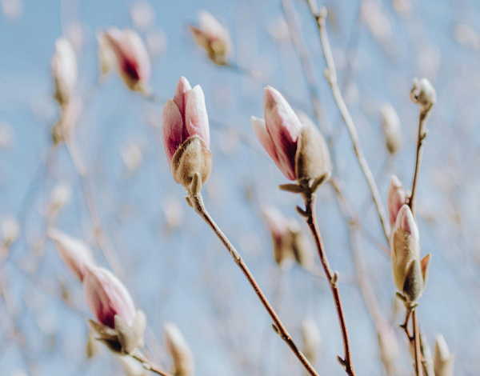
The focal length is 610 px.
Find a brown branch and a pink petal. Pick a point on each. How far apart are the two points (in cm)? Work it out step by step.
Brown branch: pixel (418, 155), depth ≈ 29.8 cm
Pink petal: pixel (282, 129), depth ≈ 27.5 cm
Offset across the image ≈ 7.0 cm
Depth offset = 29.8 - 27.5 = 2.3 cm
Straight-line distance = √(offset across the image² + depth offset²) = √(7.0² + 2.3²) = 7.4 cm
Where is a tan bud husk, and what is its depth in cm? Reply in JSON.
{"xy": [407, 266], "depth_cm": 27.7}
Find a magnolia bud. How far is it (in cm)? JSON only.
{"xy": [186, 134], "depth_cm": 27.7}
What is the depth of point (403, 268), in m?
0.28
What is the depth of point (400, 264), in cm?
27.8
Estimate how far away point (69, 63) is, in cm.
46.7
